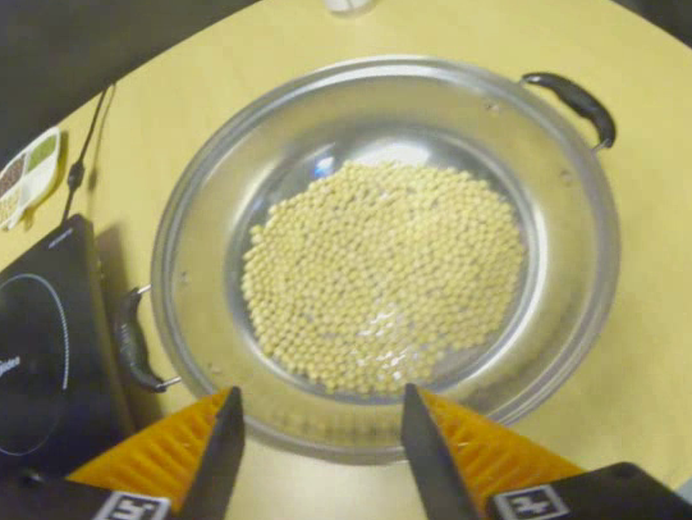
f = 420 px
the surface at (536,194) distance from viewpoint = 0.25 m
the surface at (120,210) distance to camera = 0.40 m
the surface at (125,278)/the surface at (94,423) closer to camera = the surface at (94,423)
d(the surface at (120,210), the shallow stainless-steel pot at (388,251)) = 0.30 m
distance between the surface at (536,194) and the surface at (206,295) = 0.24 m
